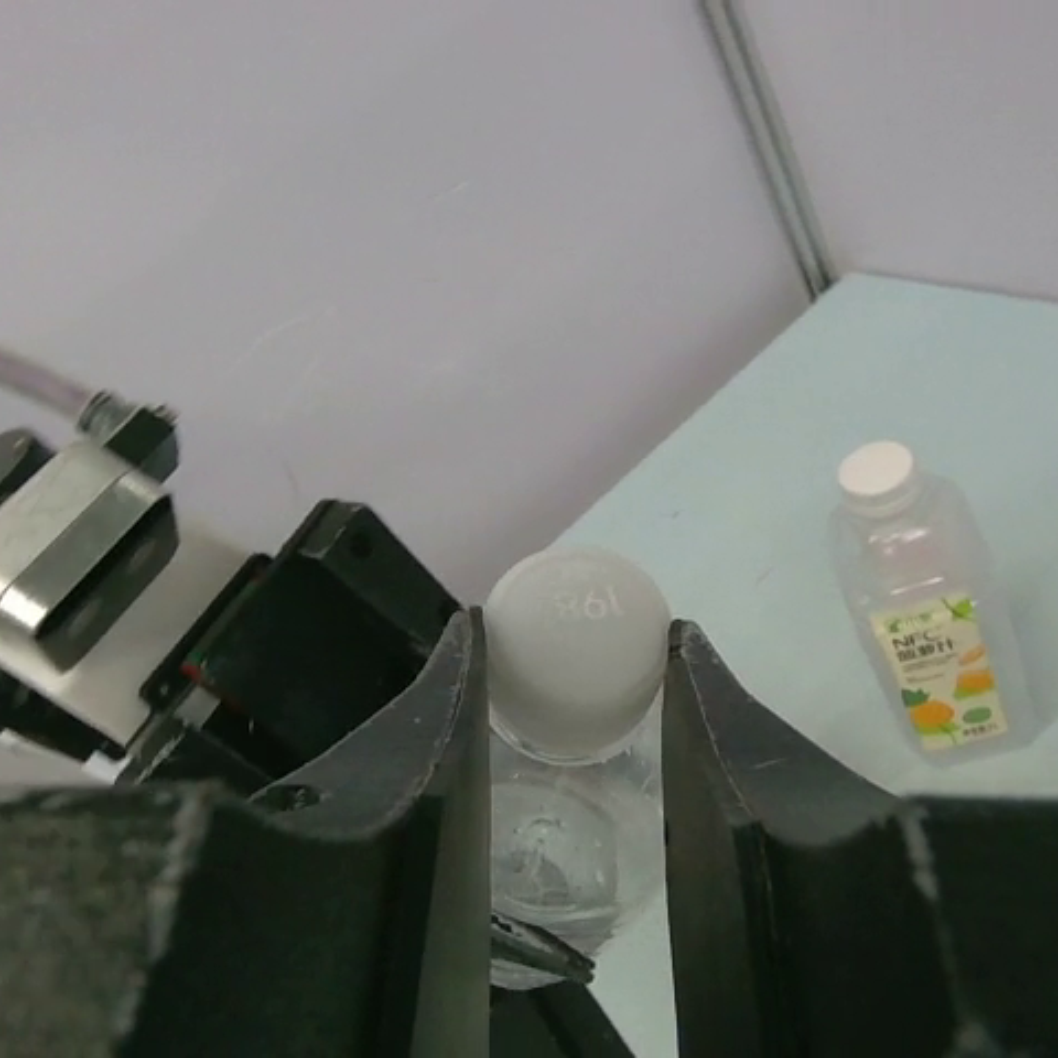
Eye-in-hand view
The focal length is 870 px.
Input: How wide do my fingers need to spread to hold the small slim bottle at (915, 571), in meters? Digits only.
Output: 0.075
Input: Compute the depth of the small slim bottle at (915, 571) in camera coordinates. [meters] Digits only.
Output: 0.443
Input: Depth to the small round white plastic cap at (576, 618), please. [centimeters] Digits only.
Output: 13.9
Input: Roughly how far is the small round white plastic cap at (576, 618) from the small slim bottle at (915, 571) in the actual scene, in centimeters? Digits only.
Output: 34.7
